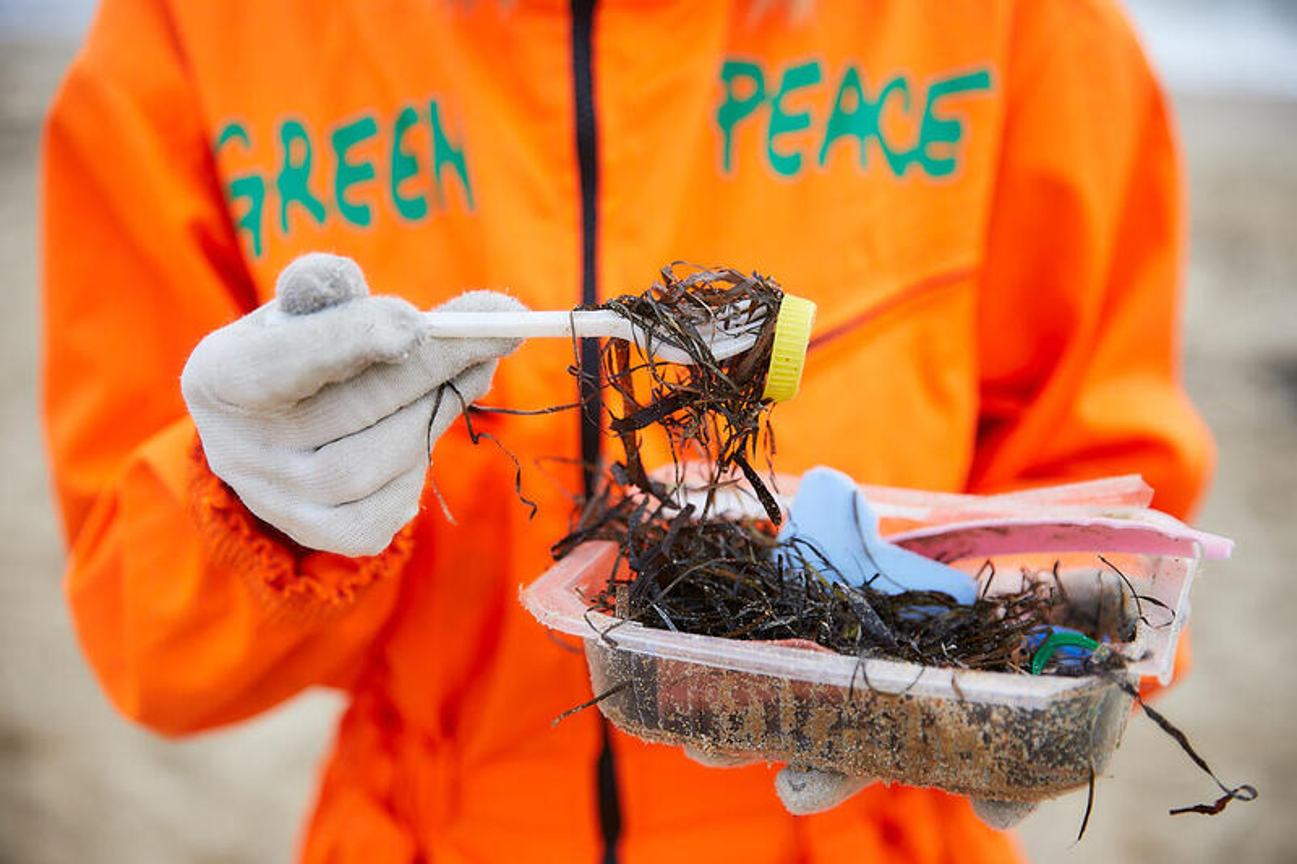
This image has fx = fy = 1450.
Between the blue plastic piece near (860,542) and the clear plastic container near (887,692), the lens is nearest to the clear plastic container.
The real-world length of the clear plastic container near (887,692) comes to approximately 16.8 centimeters.
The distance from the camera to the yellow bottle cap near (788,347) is 40.8 centimeters.
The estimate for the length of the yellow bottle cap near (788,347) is 3.0 centimeters.
